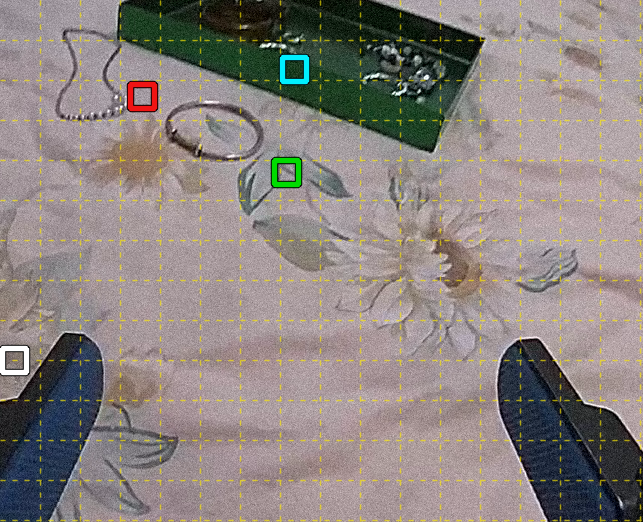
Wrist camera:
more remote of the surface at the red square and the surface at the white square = surface at the red square
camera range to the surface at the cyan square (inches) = 18.1
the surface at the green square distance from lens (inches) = 15.7
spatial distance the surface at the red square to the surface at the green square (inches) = 5.3
